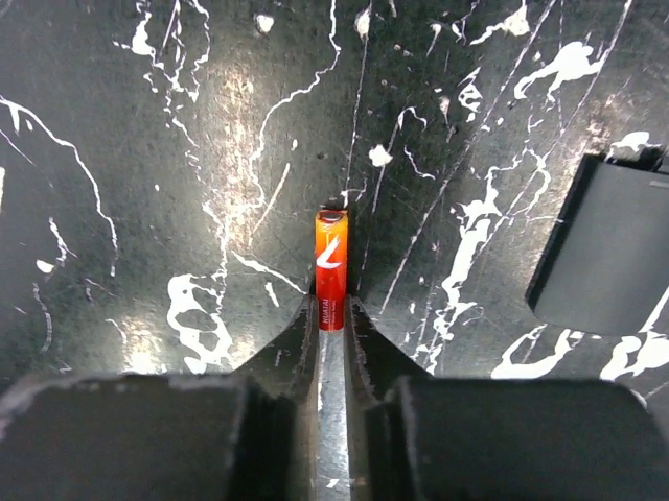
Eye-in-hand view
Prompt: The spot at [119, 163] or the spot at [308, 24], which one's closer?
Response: The spot at [308, 24].

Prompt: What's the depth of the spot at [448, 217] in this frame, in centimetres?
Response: 13.2 centimetres.

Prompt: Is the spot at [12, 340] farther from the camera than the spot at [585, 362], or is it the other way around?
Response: The spot at [12, 340].

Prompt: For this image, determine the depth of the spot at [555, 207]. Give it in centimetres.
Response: 12.6 centimetres.

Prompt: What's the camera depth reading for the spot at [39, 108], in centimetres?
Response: 12.9 centimetres.

